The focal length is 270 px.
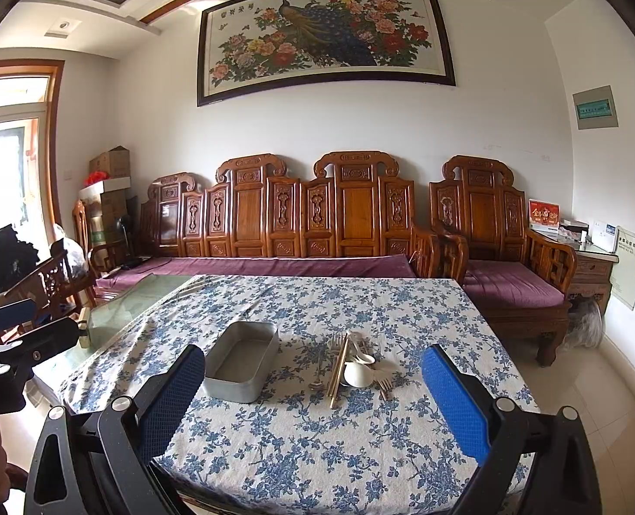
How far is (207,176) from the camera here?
1809 millimetres

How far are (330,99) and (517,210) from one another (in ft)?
4.643

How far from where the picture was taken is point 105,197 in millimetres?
1610

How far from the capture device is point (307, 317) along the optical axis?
0.732 meters

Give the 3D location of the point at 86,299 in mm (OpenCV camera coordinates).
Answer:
(-1820, 297, 1497)

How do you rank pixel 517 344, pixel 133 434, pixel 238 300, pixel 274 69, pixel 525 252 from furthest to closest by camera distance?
pixel 274 69 → pixel 525 252 → pixel 517 344 → pixel 238 300 → pixel 133 434

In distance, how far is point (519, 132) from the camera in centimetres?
129.5

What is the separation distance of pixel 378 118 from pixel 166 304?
1.550 m

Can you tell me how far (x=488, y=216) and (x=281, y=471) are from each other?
1.707m

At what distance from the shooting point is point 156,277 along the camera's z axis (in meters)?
1.103

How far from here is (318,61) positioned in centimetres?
143.1

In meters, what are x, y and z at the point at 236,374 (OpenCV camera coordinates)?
(-0.169, 0.244, 0.504)

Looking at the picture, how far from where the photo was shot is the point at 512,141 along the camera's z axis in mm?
1330

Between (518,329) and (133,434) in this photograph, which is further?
(518,329)

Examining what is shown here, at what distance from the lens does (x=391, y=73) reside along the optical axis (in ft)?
4.521

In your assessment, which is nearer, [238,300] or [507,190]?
[238,300]

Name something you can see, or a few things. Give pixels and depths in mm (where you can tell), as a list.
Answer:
- bright window [2, 177]
- carved wooden sofa [297, 216]: 1669 mm
- small side cabinet [593, 263]
- matching armchair [495, 237]: 1425 mm
- red card [544, 216]

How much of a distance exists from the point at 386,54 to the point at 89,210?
8.228 ft
